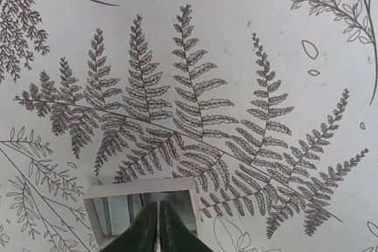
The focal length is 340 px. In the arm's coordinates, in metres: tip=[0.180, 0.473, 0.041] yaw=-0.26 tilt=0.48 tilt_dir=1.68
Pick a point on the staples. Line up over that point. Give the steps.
Staples: pixel (116, 209)
Where the gripper would land: (166, 188)
Gap right in the image ≈ -0.027 m
Gap up in the image ≈ -0.014 m
Image right, in the arm's axes = (cos(yaw), sin(yaw)) = (cos(-0.26), sin(-0.26)) = (0.966, -0.257)
Image up, in the arm's axes = (-sin(yaw), cos(yaw)) = (0.257, 0.966)
Move = gap right × image right + gap up × image up = -0.027 × (0.966, -0.257) + (-0.014) × (0.257, 0.966) = (-0.030, -0.007) m
Target = tip + move = (0.180, 0.473) + (-0.030, -0.007) = (0.150, 0.466) m
Length of the move = √((-0.030)² + (-0.007)²) = 0.031 m
Lined up to begin with (within 0.02 m)? 0.031 ≥ 0.02, so no
